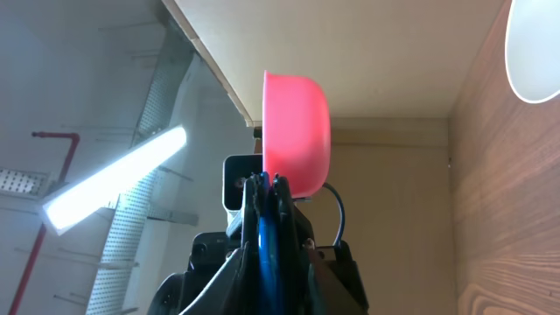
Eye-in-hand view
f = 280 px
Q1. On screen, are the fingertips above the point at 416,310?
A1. Yes.

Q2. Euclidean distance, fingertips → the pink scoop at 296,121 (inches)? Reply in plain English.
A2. Measured from the fingertips, the pink scoop at 296,121 is 2.5 inches away.

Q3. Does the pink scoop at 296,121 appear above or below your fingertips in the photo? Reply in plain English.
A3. The pink scoop at 296,121 appears above the fingertips in the photo.

